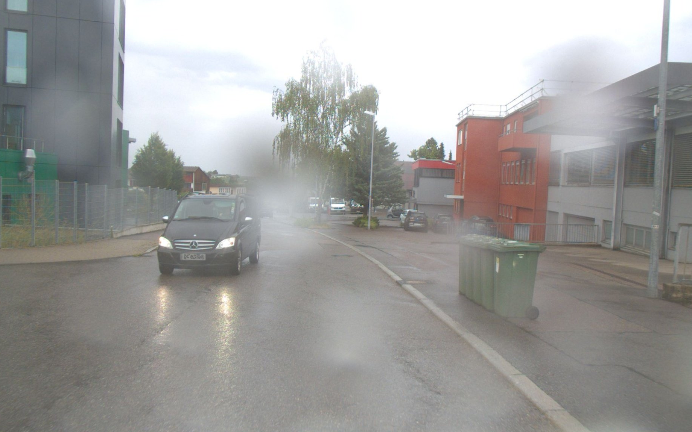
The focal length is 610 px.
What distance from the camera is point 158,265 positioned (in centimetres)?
1659

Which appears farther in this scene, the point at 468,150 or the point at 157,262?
the point at 468,150

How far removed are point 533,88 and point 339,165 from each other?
53.8 feet

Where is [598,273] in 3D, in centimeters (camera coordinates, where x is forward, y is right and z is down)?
(1531, 636, 138)

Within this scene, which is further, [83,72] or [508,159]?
[508,159]

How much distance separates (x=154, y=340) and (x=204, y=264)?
7278 millimetres

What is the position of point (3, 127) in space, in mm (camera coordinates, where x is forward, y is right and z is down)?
(35406, -19882, -4910)

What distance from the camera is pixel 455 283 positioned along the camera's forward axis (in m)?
12.7

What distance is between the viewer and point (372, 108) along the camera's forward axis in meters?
47.3

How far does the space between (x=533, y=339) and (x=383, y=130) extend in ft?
149

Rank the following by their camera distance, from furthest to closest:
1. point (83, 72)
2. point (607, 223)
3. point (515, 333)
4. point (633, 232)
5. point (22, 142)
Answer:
point (83, 72) > point (22, 142) > point (607, 223) > point (633, 232) > point (515, 333)

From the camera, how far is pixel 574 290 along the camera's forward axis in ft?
38.9

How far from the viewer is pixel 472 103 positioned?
5245 centimetres

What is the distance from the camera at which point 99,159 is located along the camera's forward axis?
36800 mm

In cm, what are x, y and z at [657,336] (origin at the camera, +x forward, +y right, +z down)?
(768, 394, 145)

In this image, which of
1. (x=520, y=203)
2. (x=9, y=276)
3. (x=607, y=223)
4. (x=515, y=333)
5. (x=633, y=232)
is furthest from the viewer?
(x=520, y=203)

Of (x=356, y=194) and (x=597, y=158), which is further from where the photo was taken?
(x=356, y=194)

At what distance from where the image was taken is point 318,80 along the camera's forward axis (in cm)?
4844

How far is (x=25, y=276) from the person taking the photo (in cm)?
1350

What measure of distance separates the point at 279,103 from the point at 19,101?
1949 centimetres

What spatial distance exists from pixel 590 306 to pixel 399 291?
3515 mm

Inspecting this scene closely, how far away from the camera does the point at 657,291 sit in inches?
442

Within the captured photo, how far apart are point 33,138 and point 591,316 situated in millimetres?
35028
